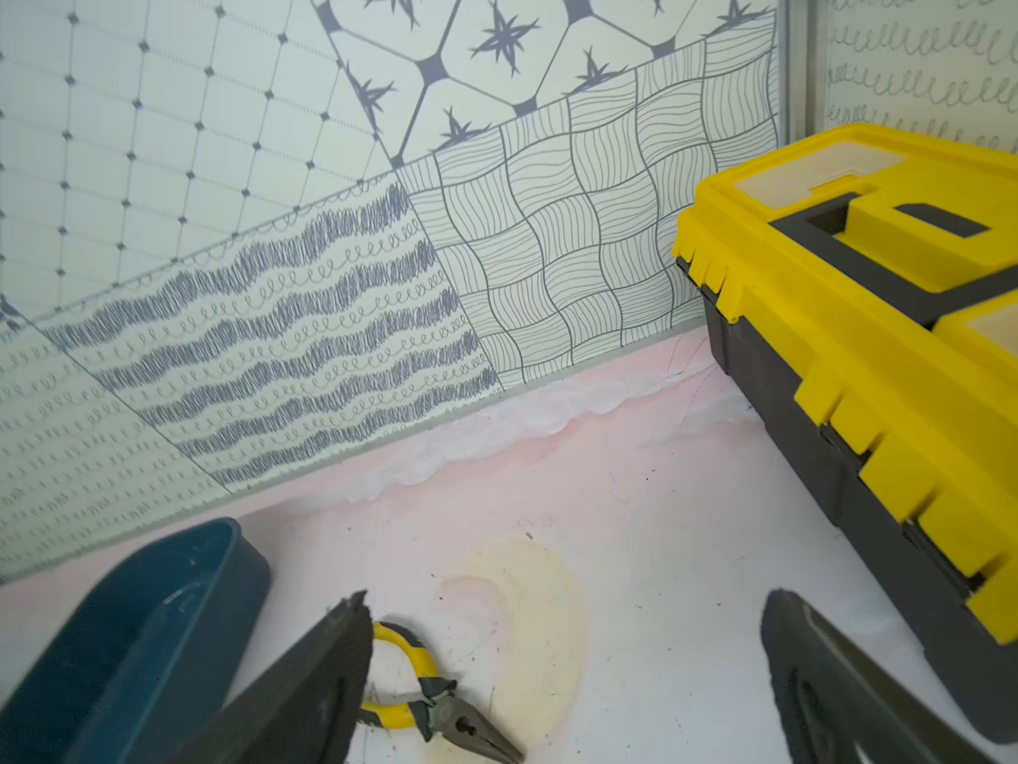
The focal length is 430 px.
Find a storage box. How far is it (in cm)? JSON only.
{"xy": [965, 242], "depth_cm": 20.8}
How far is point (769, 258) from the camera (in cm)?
26.3
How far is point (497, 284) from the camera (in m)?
0.49
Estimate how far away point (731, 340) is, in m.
0.39
